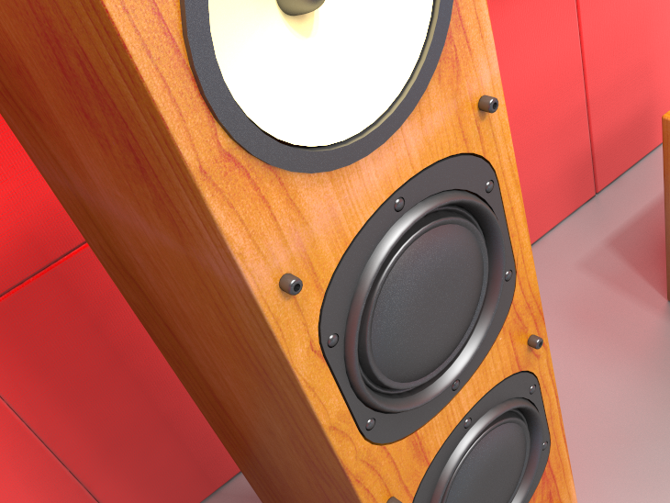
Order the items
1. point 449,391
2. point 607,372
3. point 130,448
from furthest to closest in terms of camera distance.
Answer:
point 607,372, point 130,448, point 449,391

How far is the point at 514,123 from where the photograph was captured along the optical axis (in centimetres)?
130

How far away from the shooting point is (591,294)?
1342 mm

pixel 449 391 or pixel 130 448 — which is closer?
pixel 449 391

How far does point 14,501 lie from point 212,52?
917 millimetres

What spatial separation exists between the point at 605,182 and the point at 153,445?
0.93 metres

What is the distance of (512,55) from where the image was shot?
48.5 inches

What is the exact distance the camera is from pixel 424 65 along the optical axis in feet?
1.39

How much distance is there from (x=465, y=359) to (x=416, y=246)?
0.38ft

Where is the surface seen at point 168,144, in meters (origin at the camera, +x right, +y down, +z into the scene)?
(-0.07, -0.04, 0.34)

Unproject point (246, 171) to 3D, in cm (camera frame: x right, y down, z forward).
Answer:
(-4, -4, 37)

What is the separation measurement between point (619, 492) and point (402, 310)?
0.75 metres

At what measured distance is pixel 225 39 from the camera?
345 mm

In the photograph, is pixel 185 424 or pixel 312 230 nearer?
pixel 312 230

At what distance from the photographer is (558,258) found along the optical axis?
4.67 ft

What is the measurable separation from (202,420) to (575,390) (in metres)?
0.56

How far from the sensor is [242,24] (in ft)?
1.17

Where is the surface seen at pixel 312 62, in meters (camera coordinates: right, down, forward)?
(-0.01, -0.09, 0.40)

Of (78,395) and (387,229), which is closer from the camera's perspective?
(387,229)

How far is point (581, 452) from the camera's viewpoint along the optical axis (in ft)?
3.73

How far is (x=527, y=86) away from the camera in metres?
1.28

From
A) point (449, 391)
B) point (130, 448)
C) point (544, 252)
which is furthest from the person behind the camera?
point (544, 252)

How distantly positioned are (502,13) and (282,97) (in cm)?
89
